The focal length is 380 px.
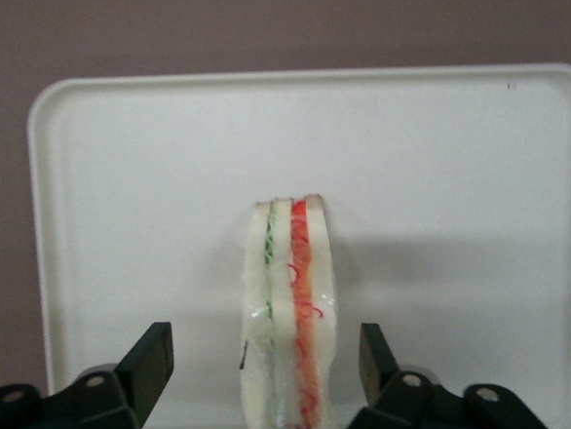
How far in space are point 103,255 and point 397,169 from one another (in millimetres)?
214

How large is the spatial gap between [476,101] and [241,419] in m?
0.28

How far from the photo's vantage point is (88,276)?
0.27 meters

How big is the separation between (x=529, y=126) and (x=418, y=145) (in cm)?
7.6

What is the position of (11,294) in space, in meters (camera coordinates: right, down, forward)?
(-0.199, 0.058, 0.279)

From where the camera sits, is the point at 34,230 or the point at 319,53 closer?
the point at 319,53

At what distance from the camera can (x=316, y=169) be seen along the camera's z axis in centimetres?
25.9

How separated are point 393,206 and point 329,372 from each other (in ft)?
0.42

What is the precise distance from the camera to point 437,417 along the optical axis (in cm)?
9.9

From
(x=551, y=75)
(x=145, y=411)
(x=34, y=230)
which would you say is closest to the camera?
(x=145, y=411)

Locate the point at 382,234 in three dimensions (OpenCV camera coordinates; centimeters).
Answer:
(6.7, 1.4, 26.0)

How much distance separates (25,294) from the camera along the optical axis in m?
0.28

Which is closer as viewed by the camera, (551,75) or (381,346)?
(381,346)

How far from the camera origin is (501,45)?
0.810ft

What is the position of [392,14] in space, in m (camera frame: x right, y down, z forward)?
(0.071, -0.134, 0.249)

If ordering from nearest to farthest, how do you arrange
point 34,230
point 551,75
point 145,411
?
point 145,411, point 551,75, point 34,230

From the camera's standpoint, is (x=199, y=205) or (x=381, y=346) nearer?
(x=381, y=346)

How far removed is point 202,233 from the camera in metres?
0.27

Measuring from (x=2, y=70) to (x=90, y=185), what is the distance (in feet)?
0.33

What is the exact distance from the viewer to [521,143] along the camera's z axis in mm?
251

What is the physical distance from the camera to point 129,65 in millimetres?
262

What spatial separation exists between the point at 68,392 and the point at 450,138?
248 millimetres

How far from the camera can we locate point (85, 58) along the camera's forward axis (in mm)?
263
